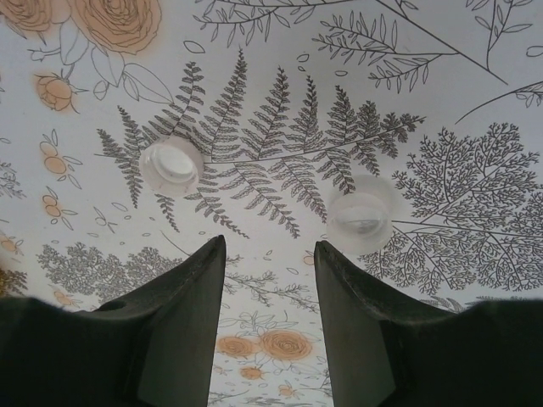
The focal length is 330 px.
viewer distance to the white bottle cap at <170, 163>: 167 millimetres.
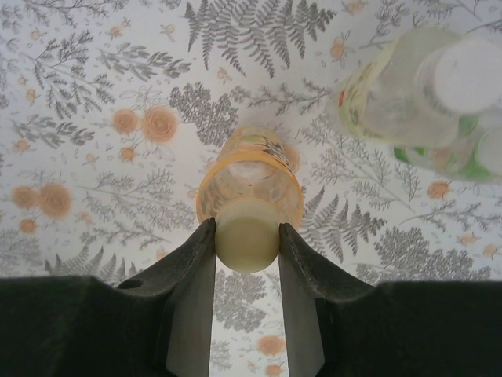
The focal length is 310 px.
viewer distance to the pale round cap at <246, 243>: 138 millimetres.
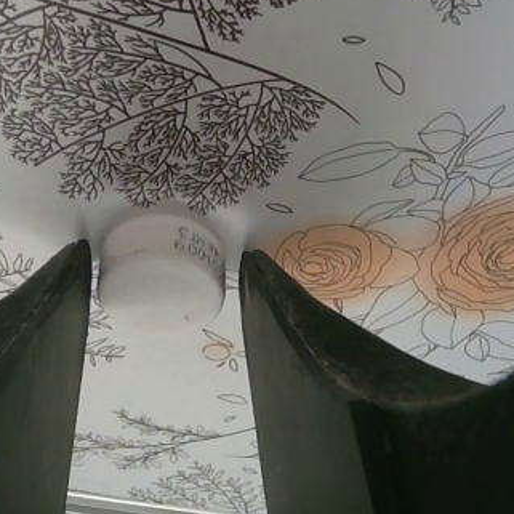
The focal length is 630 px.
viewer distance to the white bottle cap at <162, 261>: 138 millimetres.
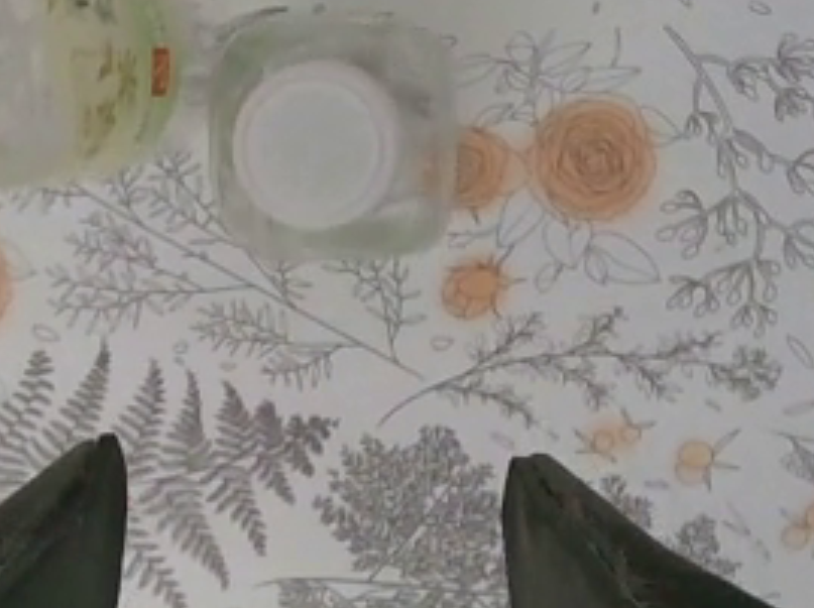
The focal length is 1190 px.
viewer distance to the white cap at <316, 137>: 227 millimetres.
